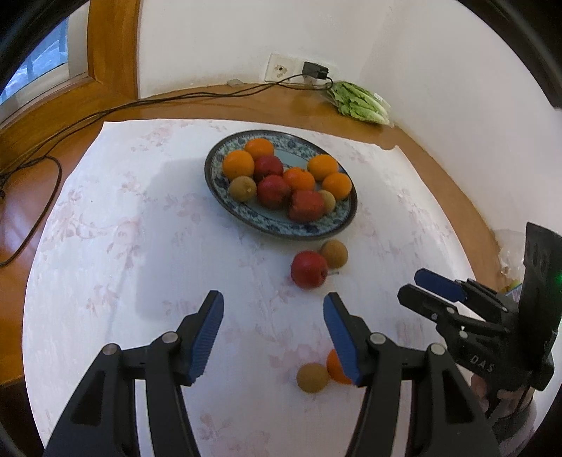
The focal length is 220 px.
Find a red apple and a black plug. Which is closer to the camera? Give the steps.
Red apple: at (309, 267), depth ≈ 16.5 cm
Black plug: at (313, 70), depth ≈ 45.9 cm
Depths: 16.5 < 45.9
Answer: red apple
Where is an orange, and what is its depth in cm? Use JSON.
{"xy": [237, 164], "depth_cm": 20.0}
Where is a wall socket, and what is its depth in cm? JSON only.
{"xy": [281, 67], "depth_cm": 45.3}
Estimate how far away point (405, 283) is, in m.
0.215
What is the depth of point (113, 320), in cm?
12.5
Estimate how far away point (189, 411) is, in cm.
10.8
